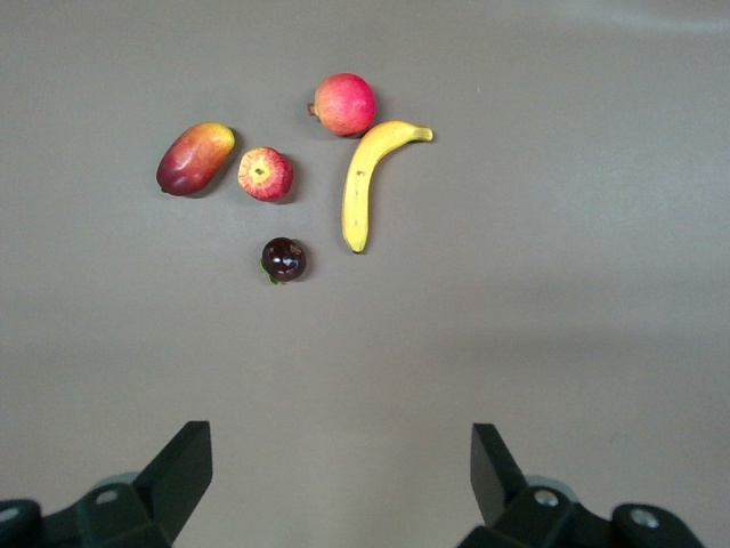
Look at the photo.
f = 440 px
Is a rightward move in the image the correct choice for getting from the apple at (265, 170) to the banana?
Yes
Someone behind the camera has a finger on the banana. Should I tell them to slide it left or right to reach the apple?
Left
